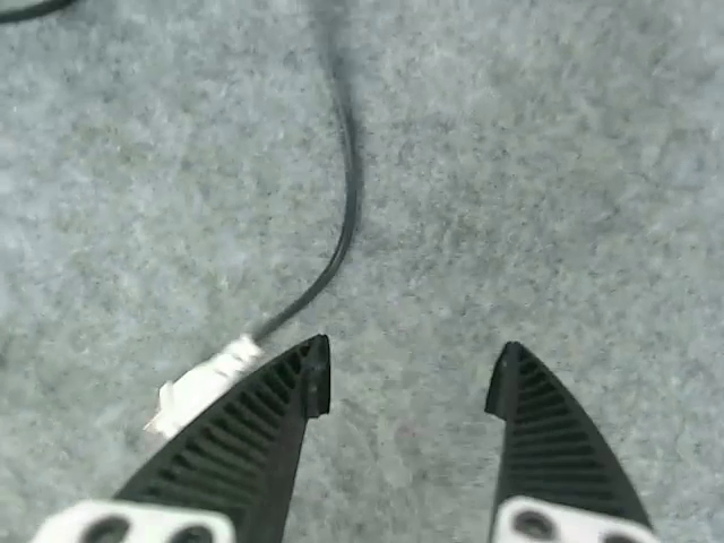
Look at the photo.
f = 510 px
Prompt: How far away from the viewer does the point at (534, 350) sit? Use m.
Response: 0.20 m

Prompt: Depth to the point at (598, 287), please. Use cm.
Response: 20 cm

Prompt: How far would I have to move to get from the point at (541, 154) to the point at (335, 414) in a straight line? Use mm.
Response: 123 mm

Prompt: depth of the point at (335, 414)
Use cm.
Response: 20 cm

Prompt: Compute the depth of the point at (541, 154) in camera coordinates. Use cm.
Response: 18 cm

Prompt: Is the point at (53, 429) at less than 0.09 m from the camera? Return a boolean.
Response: false

